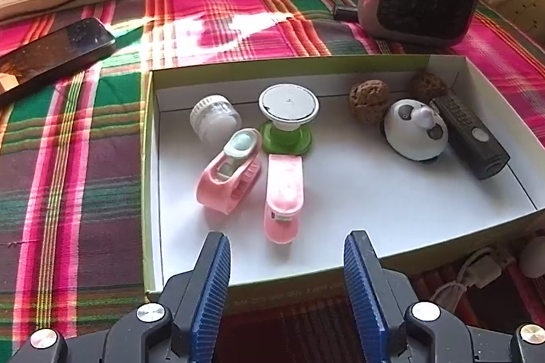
After a left-right mirror of this image, would the white round gadget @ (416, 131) sit in the right or left half?
[1] right
[2] left
Answer: 2
To set a block down between the pink clip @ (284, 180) and the white round gadget in the image, which side of the pink clip should it go on, left or right?
[1] left
[2] right
Answer: 2
